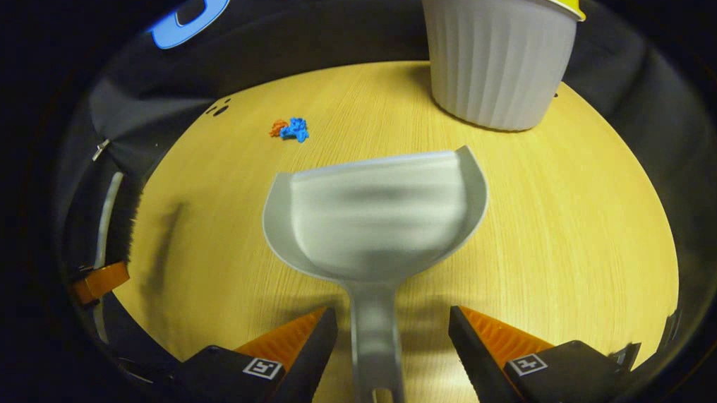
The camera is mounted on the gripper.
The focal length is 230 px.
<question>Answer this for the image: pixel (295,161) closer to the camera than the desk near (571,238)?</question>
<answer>nope</answer>
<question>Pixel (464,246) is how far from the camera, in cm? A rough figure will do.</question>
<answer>Somewhere near 16 cm.</answer>
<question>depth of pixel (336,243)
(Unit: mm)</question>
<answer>Depth: 194 mm.</answer>
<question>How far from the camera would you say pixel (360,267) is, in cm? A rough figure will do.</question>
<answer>The camera is 18 cm from pixel (360,267).</answer>
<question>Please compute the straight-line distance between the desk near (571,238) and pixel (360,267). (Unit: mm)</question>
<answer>202 mm or so.</answer>
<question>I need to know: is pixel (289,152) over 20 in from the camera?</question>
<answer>nope</answer>
